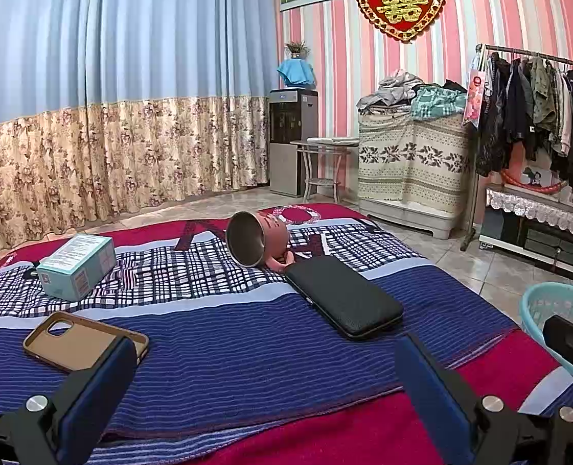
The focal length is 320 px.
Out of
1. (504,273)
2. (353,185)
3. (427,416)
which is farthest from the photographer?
(353,185)

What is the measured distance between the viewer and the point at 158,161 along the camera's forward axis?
96.41 inches

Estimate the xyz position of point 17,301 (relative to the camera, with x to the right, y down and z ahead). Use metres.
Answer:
(-0.366, 0.090, 0.307)

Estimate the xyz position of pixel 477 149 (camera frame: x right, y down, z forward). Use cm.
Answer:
(127.4, -56.1, 177.9)

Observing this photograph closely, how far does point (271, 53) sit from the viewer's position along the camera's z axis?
2912 millimetres

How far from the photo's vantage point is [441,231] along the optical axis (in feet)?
6.43

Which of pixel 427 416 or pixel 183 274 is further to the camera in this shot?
pixel 183 274

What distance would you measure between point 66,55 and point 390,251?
2449 mm

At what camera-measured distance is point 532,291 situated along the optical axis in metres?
0.37

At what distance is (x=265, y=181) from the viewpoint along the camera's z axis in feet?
10.61

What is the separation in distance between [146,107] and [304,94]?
55.16 inches

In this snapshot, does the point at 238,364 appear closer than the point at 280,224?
Yes

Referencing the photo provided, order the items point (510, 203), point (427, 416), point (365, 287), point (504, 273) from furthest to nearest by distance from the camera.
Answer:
point (510, 203) > point (504, 273) > point (365, 287) > point (427, 416)

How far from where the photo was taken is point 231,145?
9.476 feet

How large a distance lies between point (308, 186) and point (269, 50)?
151.1 cm

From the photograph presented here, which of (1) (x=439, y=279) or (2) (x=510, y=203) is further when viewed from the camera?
(2) (x=510, y=203)

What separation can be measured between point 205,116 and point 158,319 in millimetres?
2634

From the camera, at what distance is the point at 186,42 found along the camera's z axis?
89.46 inches

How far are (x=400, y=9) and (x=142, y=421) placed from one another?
2.94m

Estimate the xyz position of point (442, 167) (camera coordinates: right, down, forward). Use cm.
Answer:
(100.8, -42.5, 183.7)

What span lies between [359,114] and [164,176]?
165.2 centimetres

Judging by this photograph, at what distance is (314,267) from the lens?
0.41 m

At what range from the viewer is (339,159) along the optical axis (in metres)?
2.73
